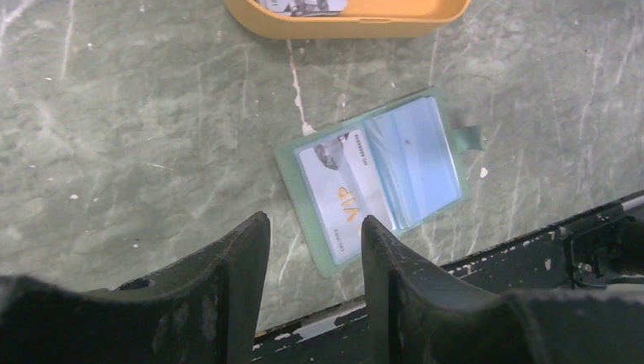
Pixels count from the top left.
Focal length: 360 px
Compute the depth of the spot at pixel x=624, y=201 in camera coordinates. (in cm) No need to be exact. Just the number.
43
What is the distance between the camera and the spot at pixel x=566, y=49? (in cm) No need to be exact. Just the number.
38
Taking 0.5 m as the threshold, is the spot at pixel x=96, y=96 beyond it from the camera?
no
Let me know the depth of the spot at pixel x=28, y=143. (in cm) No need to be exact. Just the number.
20
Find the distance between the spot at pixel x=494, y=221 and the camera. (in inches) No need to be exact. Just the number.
14
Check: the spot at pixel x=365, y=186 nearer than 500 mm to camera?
yes
